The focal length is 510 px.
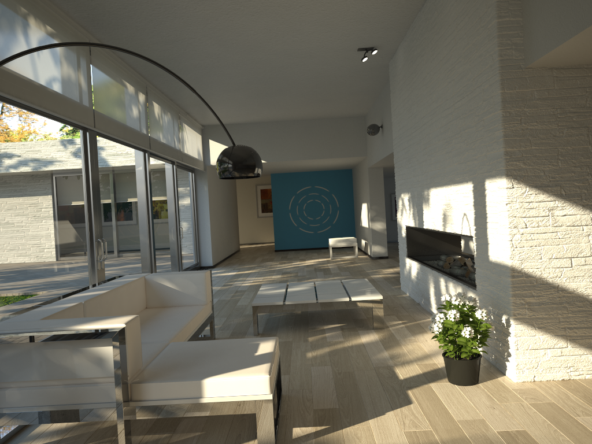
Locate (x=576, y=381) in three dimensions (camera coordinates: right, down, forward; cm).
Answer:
(173, 103, 316)

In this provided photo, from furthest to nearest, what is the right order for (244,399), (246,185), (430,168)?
(246,185) → (430,168) → (244,399)

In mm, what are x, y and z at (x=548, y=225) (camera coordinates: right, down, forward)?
(1572, 61, 3186)

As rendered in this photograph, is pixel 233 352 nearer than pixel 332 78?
Yes

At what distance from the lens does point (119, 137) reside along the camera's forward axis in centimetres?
588

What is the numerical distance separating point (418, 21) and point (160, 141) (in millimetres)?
4172

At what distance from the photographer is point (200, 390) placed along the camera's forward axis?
2.47 meters

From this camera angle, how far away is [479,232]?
3.69 metres

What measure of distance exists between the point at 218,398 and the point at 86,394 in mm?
642

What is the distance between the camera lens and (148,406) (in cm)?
246

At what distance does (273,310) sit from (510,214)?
2.39 meters

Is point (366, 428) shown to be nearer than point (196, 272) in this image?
Yes

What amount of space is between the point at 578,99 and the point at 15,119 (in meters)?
3.93

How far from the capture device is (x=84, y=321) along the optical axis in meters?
2.60

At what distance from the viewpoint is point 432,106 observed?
4799 mm

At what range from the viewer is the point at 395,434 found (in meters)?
2.58

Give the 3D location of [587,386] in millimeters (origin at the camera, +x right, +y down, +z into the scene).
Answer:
(1749, 1026, 3074)

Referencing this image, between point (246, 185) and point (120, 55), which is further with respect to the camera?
point (246, 185)

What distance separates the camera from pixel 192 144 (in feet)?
32.5

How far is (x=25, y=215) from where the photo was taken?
393cm

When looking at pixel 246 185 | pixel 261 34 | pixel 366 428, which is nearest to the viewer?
pixel 366 428

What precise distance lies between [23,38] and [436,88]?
11.2ft

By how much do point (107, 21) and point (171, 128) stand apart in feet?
11.4
